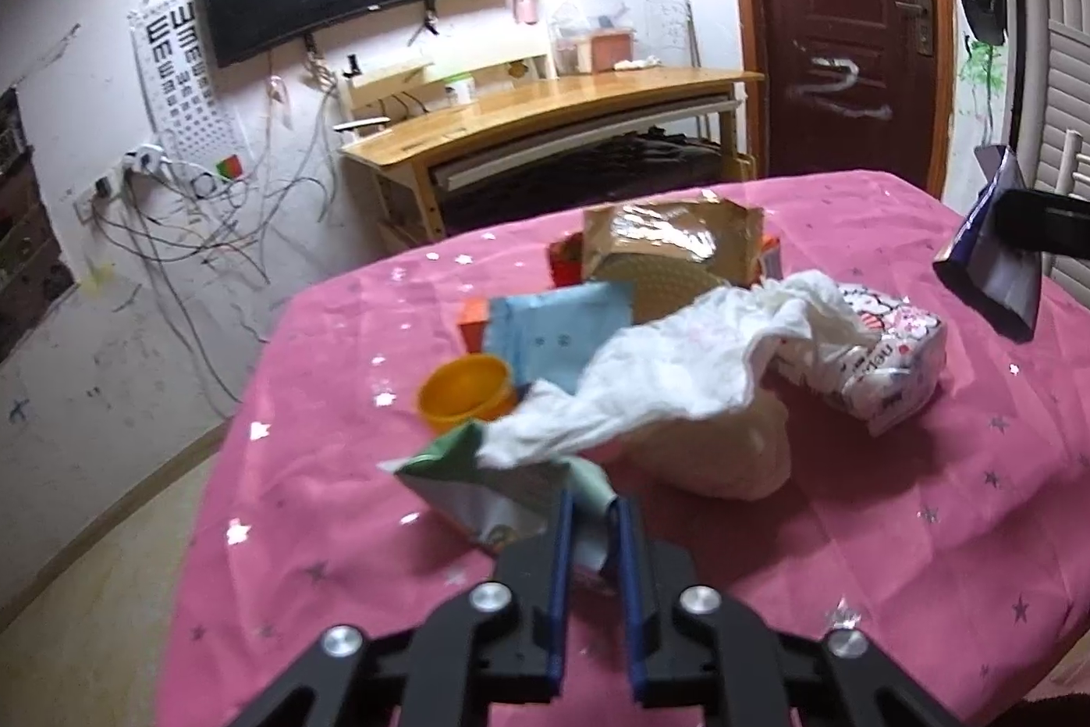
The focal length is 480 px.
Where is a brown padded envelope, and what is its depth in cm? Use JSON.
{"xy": [666, 238], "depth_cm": 19.4}
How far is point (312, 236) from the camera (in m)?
1.271
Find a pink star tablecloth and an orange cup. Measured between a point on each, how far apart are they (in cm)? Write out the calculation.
Pink star tablecloth: pixel (900, 496), depth ≈ 14.7 cm
Orange cup: pixel (463, 390), depth ≈ 20.1 cm
Gap across the image ≈ 17.2 cm
Depth gap = 20.1 - 14.7 = 5.4 cm
Distance = √(gap across the image² + depth gap²) = √(17.2² + 5.4²) = 18.0 cm
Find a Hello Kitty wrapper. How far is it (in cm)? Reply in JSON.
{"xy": [892, 355], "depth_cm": 14.7}
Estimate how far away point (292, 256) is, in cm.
126.1
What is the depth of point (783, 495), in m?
0.157
